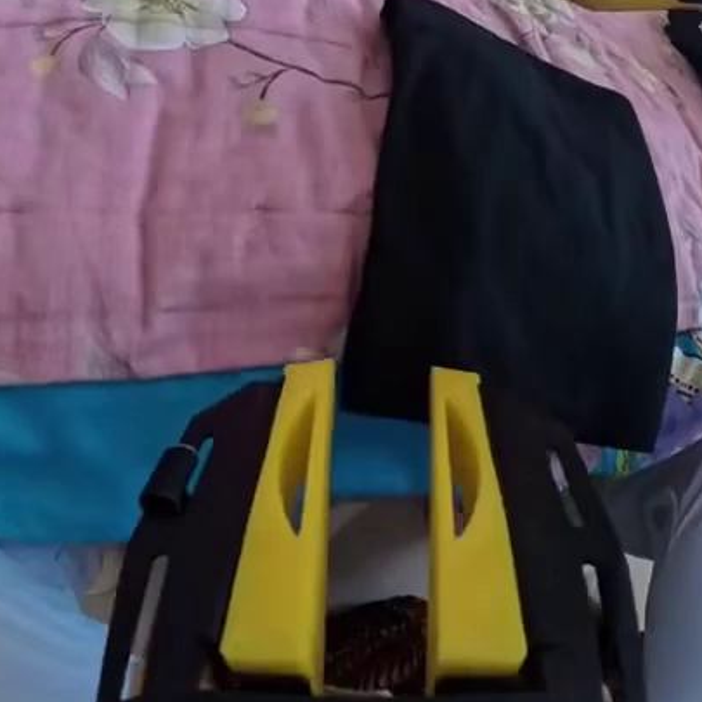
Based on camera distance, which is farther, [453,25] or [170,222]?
[453,25]

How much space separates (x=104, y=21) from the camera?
0.897 feet

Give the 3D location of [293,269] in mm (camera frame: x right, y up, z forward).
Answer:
(-33, 46, 275)

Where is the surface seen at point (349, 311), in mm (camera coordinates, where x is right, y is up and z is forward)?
(-1, 24, 286)

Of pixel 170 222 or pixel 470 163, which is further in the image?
pixel 470 163

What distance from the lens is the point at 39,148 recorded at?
0.235 meters

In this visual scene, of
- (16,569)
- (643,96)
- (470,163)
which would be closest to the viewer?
(16,569)

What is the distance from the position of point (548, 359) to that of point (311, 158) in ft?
0.689

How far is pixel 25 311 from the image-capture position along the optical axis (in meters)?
0.218

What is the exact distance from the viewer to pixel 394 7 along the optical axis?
0.378 metres

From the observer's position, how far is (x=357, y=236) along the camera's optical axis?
0.293 metres

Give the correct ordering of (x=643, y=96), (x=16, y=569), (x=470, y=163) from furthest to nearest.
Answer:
(x=643, y=96) → (x=470, y=163) → (x=16, y=569)

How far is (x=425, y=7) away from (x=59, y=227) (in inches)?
14.88

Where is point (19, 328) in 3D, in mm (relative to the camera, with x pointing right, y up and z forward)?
(-168, 12, 217)

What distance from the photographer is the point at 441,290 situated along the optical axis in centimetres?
29.6

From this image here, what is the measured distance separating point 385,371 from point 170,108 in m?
0.210

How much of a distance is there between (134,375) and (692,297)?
0.474 metres

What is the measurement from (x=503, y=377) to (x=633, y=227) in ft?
0.682

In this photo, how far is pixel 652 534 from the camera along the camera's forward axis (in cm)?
47.6

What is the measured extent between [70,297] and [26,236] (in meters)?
0.042

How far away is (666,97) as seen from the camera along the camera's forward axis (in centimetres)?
54.3

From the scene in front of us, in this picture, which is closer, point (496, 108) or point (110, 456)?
point (110, 456)

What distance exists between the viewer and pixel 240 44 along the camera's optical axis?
306mm
